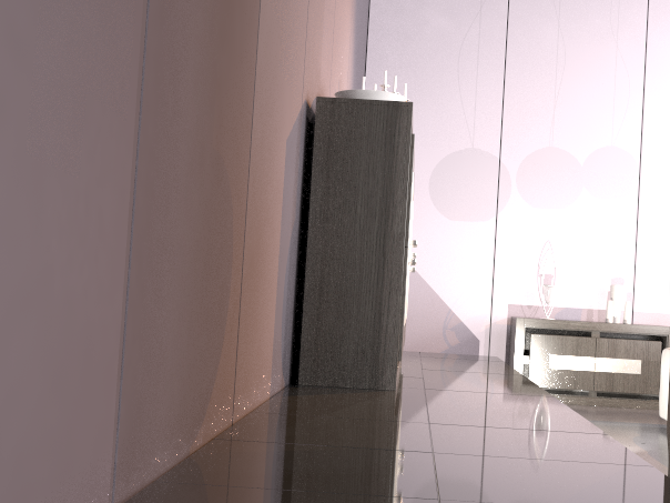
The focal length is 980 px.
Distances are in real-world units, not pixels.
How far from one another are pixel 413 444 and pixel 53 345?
1244 mm

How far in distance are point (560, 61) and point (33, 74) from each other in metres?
6.25

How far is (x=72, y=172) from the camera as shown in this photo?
1271 mm

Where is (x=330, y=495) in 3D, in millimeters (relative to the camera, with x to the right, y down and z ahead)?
(-8, 418, 1687)

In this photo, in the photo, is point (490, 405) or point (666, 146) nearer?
point (490, 405)

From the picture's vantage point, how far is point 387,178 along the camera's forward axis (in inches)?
144

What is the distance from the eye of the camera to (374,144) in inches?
144

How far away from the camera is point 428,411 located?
119 inches

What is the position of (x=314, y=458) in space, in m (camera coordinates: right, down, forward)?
(-0.04, 0.43, 2.06)

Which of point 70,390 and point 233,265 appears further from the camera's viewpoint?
point 233,265

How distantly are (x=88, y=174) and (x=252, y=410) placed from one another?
63.4 inches

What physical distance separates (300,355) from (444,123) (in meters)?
3.71

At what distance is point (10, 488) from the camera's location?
113 centimetres

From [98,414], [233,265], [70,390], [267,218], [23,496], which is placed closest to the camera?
[23,496]

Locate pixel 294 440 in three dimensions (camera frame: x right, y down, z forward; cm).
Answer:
(-9, 44, 229)

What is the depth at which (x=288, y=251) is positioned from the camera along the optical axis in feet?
11.3

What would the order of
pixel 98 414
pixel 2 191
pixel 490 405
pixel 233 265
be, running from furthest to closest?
pixel 490 405, pixel 233 265, pixel 98 414, pixel 2 191

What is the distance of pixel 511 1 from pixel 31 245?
6328 mm

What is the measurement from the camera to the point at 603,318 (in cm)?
685

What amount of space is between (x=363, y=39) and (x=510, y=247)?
178 cm

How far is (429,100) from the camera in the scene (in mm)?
7018

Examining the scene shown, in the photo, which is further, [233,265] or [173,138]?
[233,265]

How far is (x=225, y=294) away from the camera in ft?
7.66
